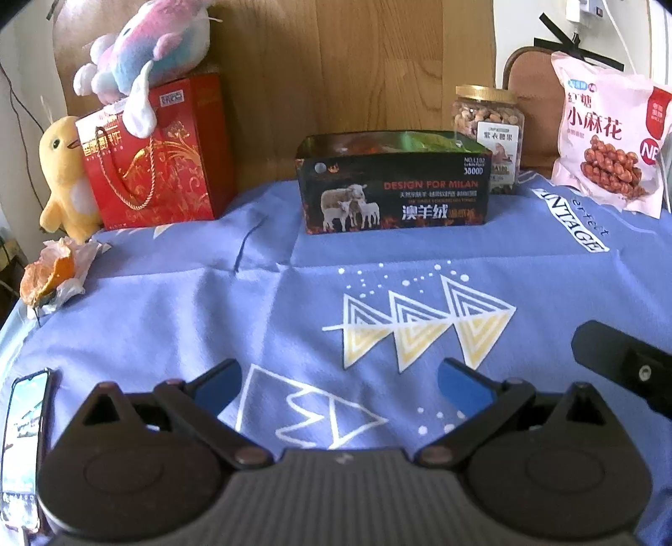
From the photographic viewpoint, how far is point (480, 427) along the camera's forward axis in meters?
0.07

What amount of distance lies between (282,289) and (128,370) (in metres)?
0.15

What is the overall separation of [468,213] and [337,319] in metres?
0.19

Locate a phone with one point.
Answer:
(23, 441)

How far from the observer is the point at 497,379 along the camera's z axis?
0.18m

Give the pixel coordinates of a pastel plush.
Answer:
(147,46)

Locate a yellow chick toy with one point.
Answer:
(67, 177)

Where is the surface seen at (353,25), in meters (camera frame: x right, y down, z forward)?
(0.014, -0.363, 0.318)

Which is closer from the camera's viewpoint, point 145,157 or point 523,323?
point 523,323

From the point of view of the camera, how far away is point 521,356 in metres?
0.19

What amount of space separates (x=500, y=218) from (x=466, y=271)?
129 millimetres

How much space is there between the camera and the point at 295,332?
222mm

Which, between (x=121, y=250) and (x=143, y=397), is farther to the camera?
(x=121, y=250)

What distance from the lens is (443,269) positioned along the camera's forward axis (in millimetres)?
257

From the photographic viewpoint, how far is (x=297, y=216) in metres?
0.36

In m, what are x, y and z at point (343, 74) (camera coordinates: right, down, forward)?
(0.000, -0.307, 0.373)

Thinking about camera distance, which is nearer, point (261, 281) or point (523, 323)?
point (523, 323)

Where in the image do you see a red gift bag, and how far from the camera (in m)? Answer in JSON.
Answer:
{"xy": [156, 160], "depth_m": 0.323}

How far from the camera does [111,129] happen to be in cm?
28.7

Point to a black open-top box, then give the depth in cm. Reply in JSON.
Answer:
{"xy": [393, 185], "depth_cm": 29.3}

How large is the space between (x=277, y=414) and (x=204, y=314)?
4.41 inches

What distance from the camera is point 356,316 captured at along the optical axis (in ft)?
0.76
